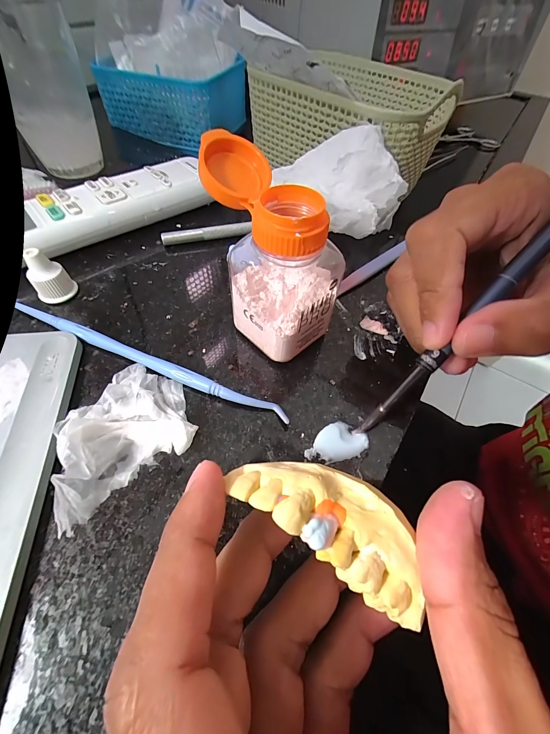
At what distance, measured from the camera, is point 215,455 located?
0.399 ft

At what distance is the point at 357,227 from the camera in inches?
7.10

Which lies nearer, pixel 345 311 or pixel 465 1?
pixel 345 311

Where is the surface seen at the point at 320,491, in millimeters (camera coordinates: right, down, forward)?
(12, 33, 77)

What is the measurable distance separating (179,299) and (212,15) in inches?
15.47

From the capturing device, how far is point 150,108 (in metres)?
0.31

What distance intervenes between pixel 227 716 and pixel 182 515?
34 millimetres

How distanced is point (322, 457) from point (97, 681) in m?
0.10

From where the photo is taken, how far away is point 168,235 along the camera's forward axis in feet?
0.64

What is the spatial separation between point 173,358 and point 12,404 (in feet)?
0.22

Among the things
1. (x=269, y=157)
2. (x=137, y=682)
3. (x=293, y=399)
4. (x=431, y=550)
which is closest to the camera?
(x=137, y=682)

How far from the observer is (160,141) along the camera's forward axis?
0.33 m

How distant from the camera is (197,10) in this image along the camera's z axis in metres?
0.33

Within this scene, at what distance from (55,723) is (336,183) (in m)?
0.27

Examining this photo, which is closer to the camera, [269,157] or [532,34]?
[269,157]

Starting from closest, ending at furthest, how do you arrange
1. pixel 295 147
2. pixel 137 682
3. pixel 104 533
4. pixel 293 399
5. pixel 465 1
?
pixel 137 682 → pixel 104 533 → pixel 293 399 → pixel 295 147 → pixel 465 1

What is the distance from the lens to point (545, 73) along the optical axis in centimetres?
47.7

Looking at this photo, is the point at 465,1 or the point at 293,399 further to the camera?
the point at 465,1

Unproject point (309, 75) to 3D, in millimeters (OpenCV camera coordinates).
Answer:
(25, -208, 206)

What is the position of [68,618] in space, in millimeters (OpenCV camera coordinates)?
(-64, 78, 90)

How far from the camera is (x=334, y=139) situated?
0.20 meters

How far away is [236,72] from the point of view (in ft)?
1.01

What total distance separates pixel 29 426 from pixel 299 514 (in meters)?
0.12
